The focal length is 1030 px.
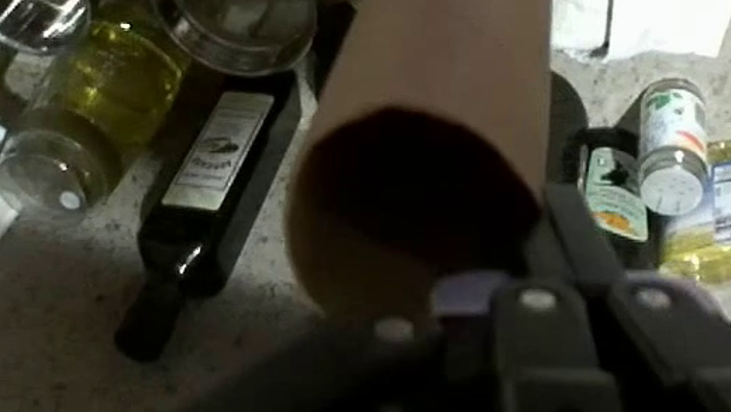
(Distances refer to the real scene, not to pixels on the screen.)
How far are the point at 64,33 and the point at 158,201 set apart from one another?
0.151 m

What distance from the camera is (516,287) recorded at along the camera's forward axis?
0.131 meters

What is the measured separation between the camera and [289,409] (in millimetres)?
107

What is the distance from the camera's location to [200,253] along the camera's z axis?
676 millimetres

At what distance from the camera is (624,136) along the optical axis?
761 millimetres

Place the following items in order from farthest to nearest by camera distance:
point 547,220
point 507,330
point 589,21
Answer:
point 589,21 → point 547,220 → point 507,330

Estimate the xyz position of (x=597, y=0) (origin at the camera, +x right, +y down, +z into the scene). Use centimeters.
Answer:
(14.6, -13.0, 64.9)

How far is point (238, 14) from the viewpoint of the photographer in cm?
77.9

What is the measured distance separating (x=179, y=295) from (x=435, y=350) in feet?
1.864

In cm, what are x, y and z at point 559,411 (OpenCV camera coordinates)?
(1.8, 1.9, 10.0)

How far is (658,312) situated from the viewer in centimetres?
12.6

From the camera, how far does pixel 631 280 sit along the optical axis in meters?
0.134

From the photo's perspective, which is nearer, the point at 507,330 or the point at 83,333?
the point at 507,330

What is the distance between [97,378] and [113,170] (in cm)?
15.1

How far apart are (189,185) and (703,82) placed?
37.0cm

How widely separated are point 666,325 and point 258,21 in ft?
2.239

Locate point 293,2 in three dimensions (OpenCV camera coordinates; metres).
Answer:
(-0.054, -0.152, 0.759)

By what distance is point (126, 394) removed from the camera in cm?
64.6

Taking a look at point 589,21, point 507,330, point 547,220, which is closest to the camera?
point 507,330

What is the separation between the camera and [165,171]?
770 mm

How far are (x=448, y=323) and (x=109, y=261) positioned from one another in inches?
24.34
